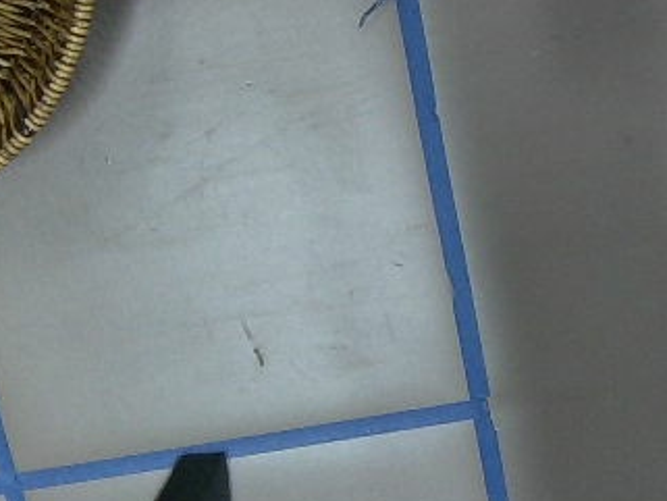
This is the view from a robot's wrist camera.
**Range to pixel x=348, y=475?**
48.1cm.

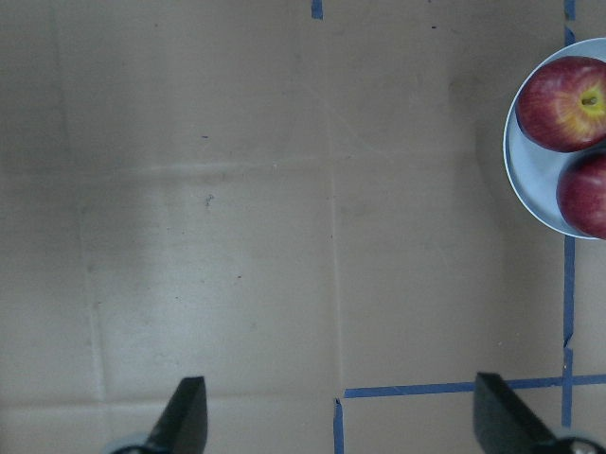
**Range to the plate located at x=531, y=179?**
41.7cm.

